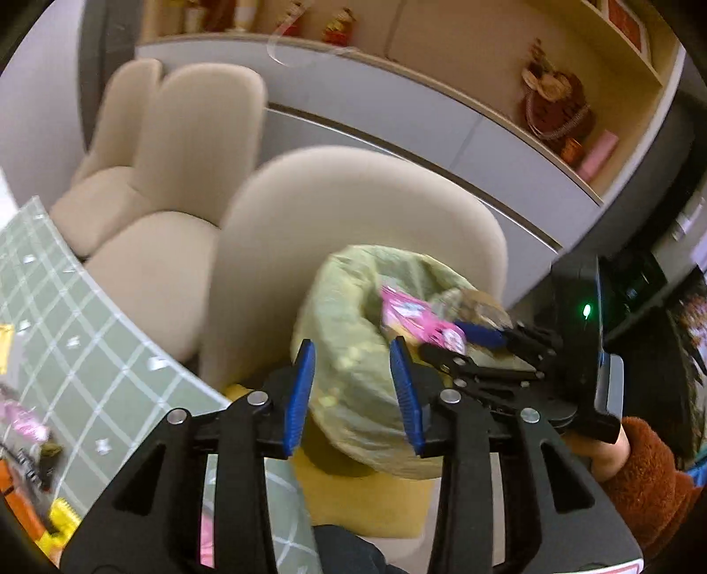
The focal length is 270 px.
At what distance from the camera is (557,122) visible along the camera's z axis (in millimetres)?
570

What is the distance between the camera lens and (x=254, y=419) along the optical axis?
7.1cm

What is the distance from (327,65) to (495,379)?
0.702 m

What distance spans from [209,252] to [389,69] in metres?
0.659

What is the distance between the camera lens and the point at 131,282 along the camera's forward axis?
540mm

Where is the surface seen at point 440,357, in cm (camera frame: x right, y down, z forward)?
(6.8, 5.8, 19.4)

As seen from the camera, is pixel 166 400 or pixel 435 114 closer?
pixel 166 400

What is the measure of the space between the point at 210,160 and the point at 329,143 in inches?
12.37

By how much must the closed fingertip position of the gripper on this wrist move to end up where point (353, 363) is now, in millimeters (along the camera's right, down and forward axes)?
(2, 21, 51)

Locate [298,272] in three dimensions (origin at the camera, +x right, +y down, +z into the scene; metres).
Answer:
(-0.057, -0.010, 0.293)

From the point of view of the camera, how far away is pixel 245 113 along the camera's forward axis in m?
0.496

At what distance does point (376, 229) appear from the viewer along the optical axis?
299 millimetres

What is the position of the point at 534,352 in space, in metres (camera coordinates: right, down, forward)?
(0.149, 0.057, 0.179)

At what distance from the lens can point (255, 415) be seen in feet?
0.237

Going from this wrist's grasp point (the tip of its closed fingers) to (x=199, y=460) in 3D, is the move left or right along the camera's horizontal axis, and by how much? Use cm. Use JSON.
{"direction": "left", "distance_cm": 4.7}

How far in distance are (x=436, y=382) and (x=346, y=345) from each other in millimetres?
114

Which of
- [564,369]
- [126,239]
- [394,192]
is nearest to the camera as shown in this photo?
[564,369]

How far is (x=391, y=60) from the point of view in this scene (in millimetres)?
656

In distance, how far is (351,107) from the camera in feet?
1.875

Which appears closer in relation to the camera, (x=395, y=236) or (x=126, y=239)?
(x=395, y=236)

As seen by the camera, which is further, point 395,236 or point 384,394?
point 395,236

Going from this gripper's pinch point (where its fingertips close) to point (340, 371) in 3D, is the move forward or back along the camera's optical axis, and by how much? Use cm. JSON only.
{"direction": "forward", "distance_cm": 5.2}

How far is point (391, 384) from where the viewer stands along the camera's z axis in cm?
17.2

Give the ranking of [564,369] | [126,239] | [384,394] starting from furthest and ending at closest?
1. [126,239]
2. [384,394]
3. [564,369]

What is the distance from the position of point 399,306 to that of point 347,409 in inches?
4.42

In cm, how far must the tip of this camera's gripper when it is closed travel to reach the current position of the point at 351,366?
5.5

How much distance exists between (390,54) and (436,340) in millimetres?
887
